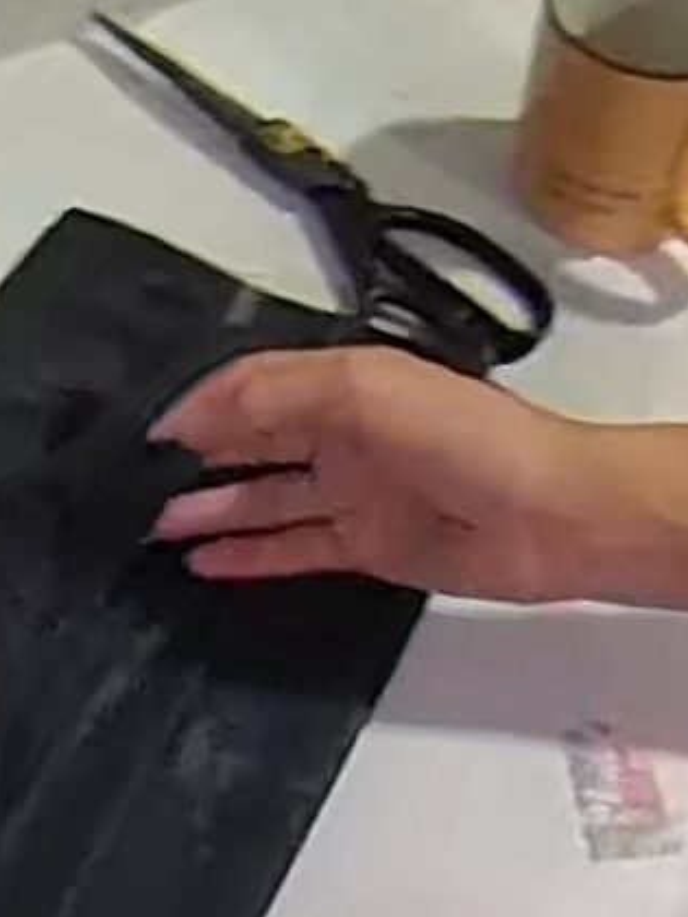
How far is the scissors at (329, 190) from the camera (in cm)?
64.7
